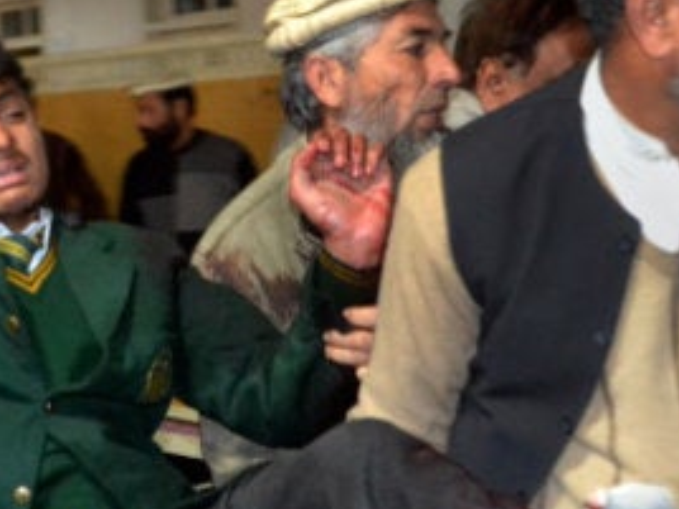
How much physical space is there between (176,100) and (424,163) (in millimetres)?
5334

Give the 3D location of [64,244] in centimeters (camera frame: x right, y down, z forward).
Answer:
(-38, -1, 191)

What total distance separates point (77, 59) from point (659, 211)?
923 cm

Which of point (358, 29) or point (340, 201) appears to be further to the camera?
point (358, 29)

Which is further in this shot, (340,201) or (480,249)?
(340,201)

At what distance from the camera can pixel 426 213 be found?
5.07ft

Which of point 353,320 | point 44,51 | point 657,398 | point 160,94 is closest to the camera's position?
point 657,398

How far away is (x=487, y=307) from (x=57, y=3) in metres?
9.37

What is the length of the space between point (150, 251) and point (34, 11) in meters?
9.14

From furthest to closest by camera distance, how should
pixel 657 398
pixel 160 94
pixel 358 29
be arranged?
pixel 160 94 → pixel 358 29 → pixel 657 398

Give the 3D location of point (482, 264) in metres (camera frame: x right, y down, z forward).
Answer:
(0.15, 0.01, 1.51)

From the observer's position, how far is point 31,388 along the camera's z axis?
1.75m

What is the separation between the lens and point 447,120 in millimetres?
2594

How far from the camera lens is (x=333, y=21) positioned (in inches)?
91.2

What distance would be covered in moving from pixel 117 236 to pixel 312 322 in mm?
321

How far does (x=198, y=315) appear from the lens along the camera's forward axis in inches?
77.4

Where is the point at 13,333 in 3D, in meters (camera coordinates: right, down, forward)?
(-0.42, 0.10, 1.76)

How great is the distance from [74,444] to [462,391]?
50 cm

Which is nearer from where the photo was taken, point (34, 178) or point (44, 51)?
point (34, 178)

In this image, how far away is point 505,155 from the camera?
1527mm

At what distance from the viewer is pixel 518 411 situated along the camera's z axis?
1508mm

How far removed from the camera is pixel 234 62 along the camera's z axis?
29.6 ft

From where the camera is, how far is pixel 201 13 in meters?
9.22
